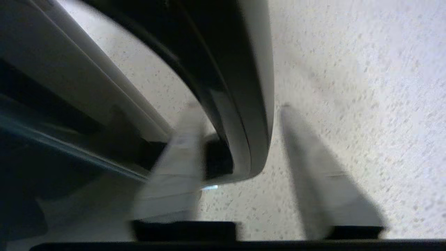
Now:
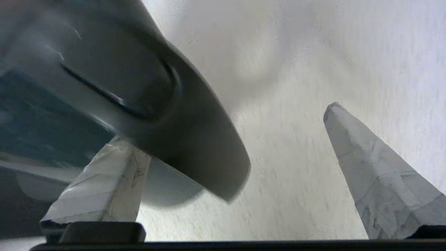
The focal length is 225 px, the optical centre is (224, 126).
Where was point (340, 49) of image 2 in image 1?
[290, 51]
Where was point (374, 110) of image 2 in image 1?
[339, 121]
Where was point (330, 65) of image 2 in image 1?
[281, 71]
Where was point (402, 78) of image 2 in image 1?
[362, 79]
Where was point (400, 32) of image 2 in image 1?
[351, 27]
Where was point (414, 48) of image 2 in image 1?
[367, 44]
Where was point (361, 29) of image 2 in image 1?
[309, 25]
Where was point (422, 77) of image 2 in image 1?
[382, 76]
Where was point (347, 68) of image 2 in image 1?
[301, 73]
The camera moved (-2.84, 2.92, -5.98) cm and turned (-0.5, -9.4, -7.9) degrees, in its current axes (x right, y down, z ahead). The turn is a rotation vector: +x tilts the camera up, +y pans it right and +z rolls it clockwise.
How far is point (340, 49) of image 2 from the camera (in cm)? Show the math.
Same point in image 1: (290, 51)
Lens distortion: small
Without the rotation = (290, 51) rotated by (0.5, 9.4, 7.9) degrees = (344, 57)
Parallax in y = 57 − 49 = 8 px, too small to triangulate
Depth ≈ 29.4 cm
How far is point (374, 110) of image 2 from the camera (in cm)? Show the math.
Same point in image 1: (339, 121)
Lens distortion: small
Without the rotation = (339, 121) rotated by (0.5, 9.4, 7.9) degrees = (390, 139)
Parallax in y = 139 − 110 = 29 px
Pixels from centre = 139 − 126 = 13 px
Depth = (focal length × move down − pixels from centre × move ahead) ÷ parallax = (225 × 2.92 − 13 × (-5.98)) ÷ 29 = (657 − (-77.74)) ÷ 29 = 734.74 ÷ 29 = 25.3 cm
